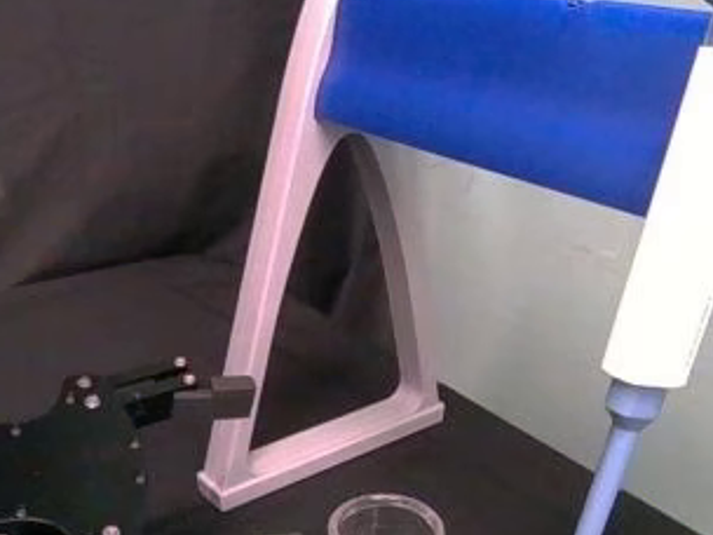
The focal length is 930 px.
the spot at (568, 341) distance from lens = 93.9 cm
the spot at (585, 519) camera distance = 31.9 cm
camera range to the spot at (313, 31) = 43.7 cm
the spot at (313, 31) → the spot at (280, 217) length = 8.9 cm
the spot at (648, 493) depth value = 90.4 cm
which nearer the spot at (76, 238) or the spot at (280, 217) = The spot at (280, 217)
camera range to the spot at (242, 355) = 47.1 cm
